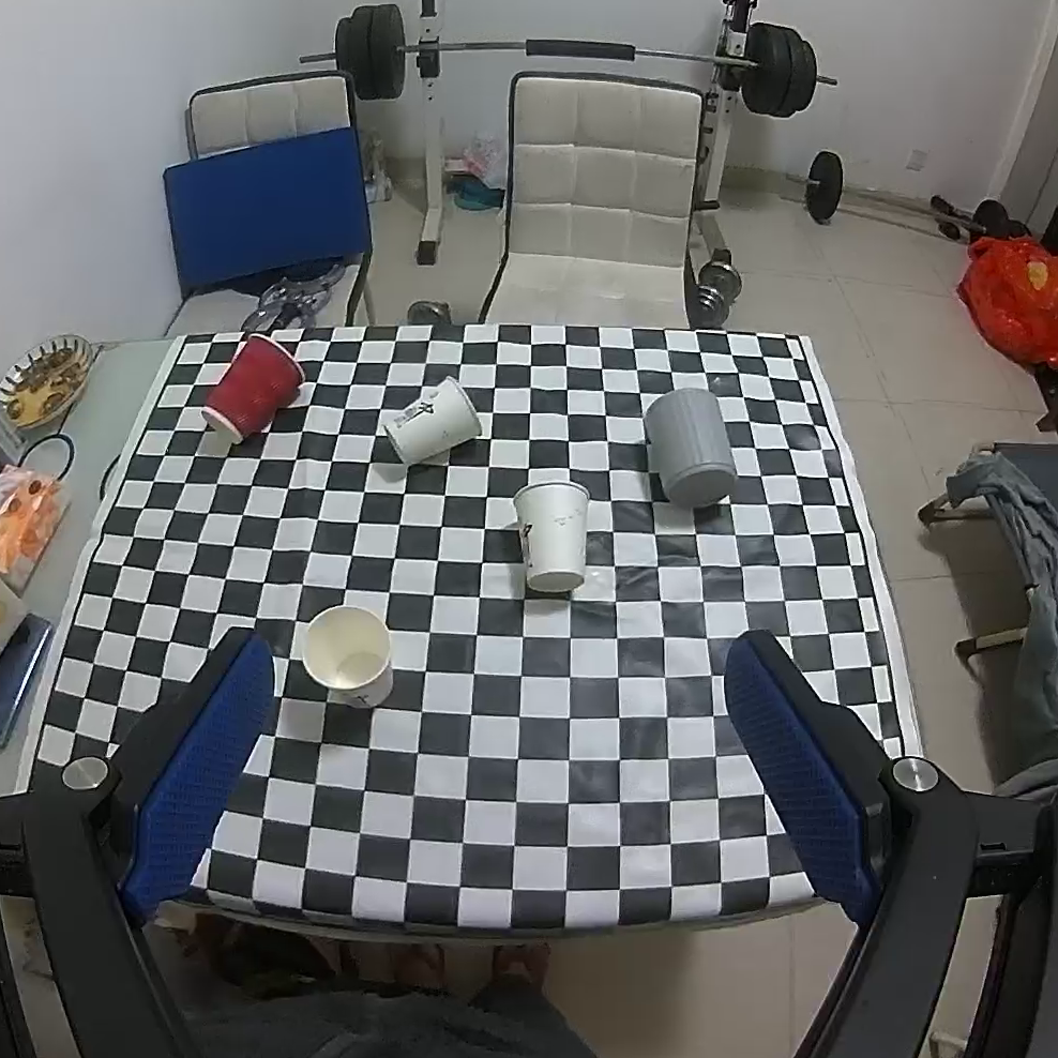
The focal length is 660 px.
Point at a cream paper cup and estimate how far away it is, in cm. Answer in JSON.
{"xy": [346, 654], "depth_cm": 51.5}
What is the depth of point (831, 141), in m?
2.243
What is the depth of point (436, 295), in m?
1.983
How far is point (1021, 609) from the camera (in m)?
1.288
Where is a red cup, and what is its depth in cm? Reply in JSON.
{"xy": [253, 384], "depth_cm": 71.5}
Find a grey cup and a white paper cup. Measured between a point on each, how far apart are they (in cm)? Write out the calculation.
Grey cup: pixel (688, 448), depth ≈ 64.3 cm
White paper cup: pixel (553, 532), depth ≈ 59.8 cm
Offset in the image plane ≈ 16.0 cm
Depth offset = 64.3 − 59.8 = 4.5 cm
Distance = √(offset in the image plane² + depth offset²) = √(16.0² + 4.5²) = 16.6 cm
